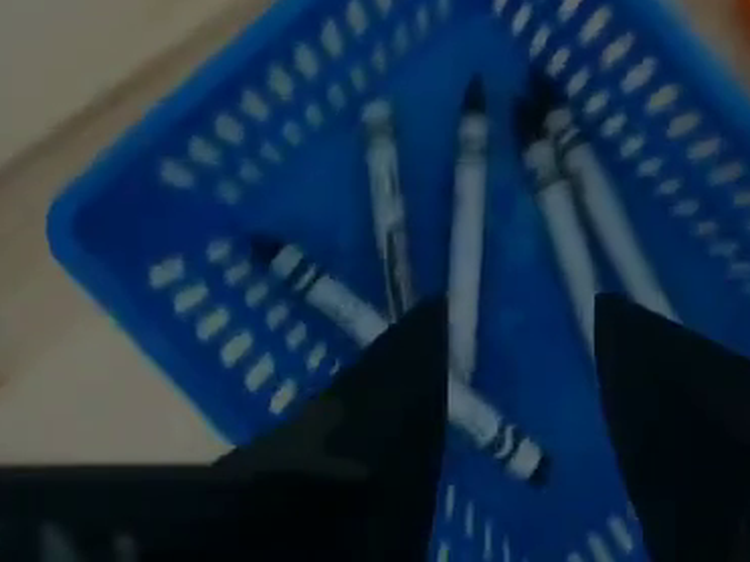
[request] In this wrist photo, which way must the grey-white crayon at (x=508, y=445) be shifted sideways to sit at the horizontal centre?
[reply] left
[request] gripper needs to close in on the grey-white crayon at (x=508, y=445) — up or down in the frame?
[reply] down
